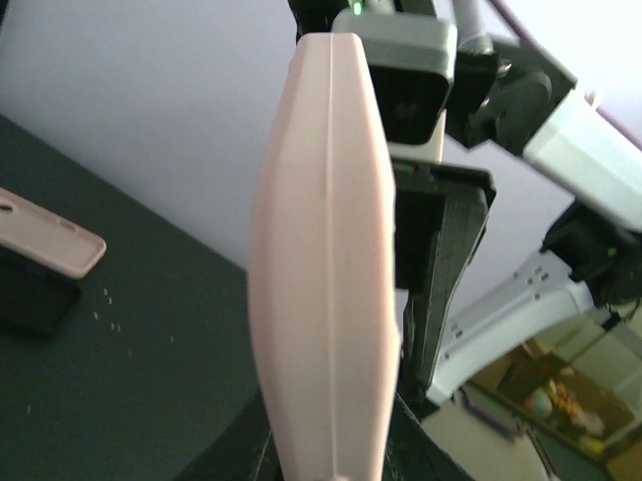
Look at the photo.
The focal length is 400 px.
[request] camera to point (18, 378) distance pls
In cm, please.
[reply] approx. 33.1 cm
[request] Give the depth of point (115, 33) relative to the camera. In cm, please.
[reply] approx. 61.8 cm
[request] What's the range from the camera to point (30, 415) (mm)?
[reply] approx. 315 mm
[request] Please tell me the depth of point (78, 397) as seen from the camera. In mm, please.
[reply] approx. 349 mm
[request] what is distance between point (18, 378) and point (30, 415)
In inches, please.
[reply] approx. 1.4 in
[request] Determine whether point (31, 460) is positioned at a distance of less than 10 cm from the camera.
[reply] nope
